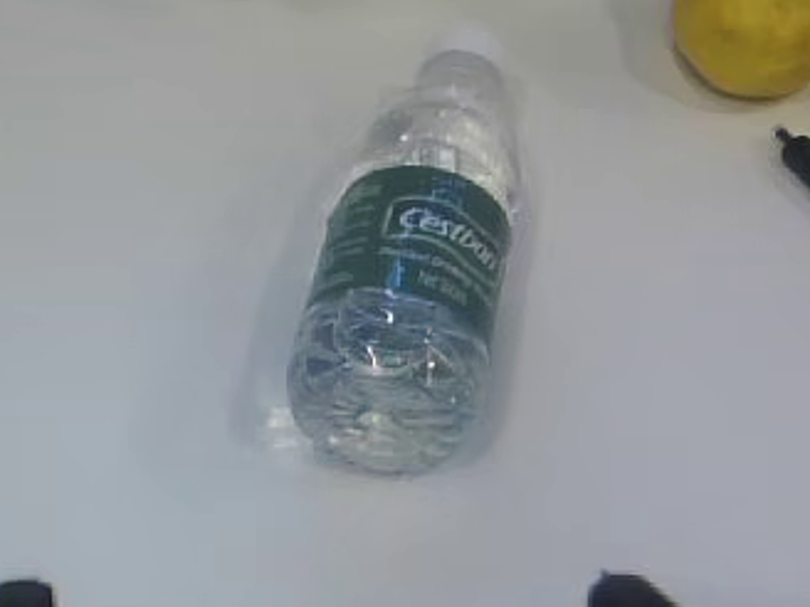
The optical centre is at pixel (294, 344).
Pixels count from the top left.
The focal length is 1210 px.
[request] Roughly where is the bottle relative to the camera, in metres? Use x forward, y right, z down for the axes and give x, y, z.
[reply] [0.351, 0.027, 0.006]
